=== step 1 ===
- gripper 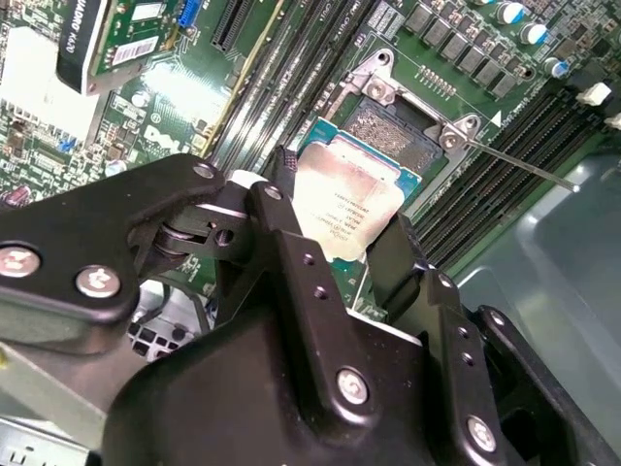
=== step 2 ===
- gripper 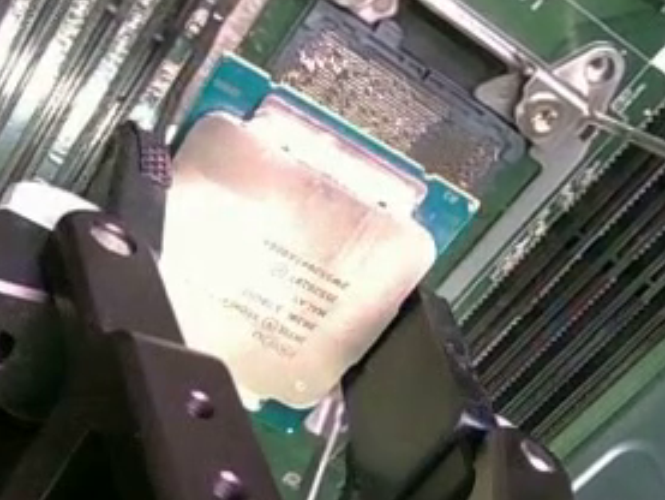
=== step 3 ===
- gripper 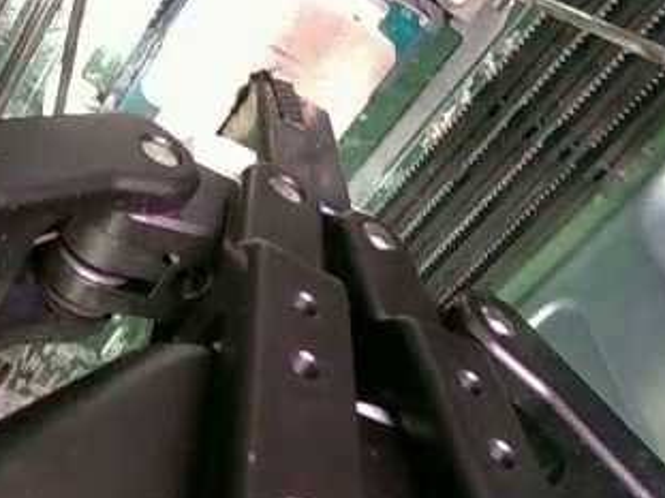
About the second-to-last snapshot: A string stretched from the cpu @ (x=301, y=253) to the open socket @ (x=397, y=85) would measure 5.5 cm.
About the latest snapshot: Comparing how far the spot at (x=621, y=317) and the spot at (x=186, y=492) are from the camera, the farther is the spot at (x=621, y=317).
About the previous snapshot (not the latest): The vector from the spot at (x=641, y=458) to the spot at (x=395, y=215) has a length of 10.9 cm.
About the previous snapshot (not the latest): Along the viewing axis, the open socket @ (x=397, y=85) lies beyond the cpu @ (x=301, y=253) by 4.1 cm.
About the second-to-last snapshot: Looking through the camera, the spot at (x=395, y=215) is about 15.1 cm away.
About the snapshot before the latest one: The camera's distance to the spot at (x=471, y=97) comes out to 19.6 cm.
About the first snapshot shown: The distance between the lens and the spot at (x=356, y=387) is 6.4 cm.
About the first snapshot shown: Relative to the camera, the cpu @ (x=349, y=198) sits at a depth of 15.0 cm.
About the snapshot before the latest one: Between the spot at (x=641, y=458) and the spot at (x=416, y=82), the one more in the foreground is the spot at (x=416, y=82).
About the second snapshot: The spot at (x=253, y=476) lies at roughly 8.3 cm from the camera.
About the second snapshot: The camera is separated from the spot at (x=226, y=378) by 9.5 cm.
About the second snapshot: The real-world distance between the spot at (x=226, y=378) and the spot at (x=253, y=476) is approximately 1.5 cm.
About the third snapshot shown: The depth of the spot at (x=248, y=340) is 8.4 cm.
